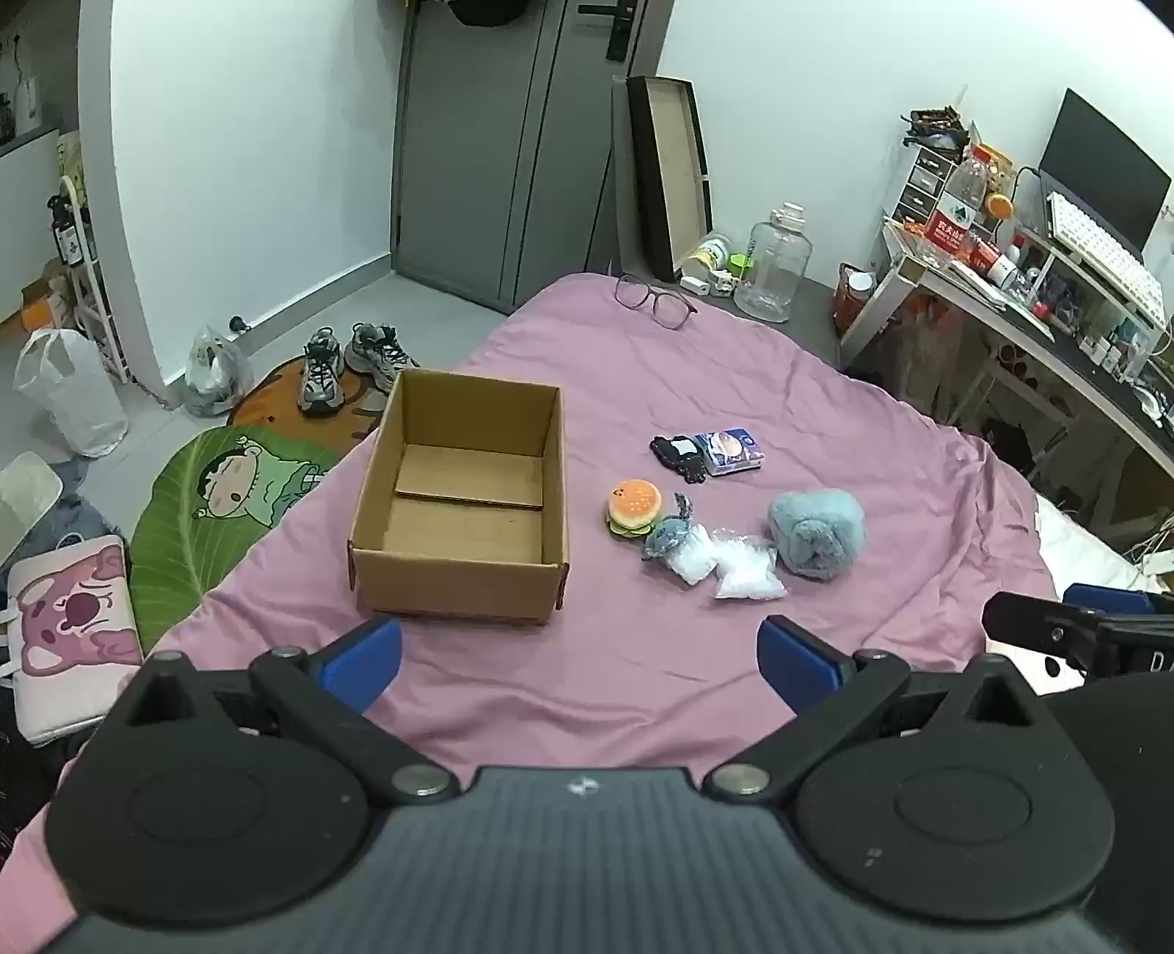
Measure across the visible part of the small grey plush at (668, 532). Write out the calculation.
True span ≈ 6.5 cm
Opposite edges: (652, 558), (689, 501)
Span in the image = √((689 - 652)² + (558 - 501)²) = 68 px
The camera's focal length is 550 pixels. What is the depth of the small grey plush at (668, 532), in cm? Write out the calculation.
Depth = focal length · true span / span in the image = 550 · 6.5 / 68 = 52.6 cm
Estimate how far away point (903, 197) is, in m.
0.850
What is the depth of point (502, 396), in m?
0.510
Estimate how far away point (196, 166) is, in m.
0.856
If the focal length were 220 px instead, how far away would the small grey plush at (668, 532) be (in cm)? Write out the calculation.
Depth = focal length · true span / span in the image = 220 · 6.5 / 68 = 21.0 cm
